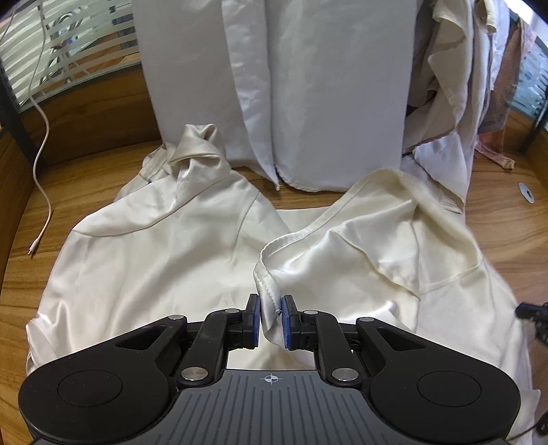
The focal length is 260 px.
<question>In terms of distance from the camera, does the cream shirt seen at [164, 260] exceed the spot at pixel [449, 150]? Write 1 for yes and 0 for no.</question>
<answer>0</answer>
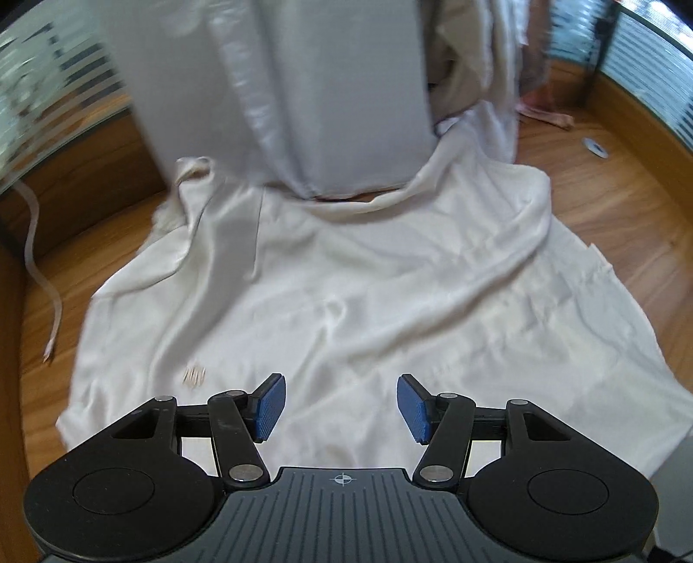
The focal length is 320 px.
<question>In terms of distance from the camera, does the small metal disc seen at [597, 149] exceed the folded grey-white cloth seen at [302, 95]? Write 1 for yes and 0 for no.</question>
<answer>1</answer>
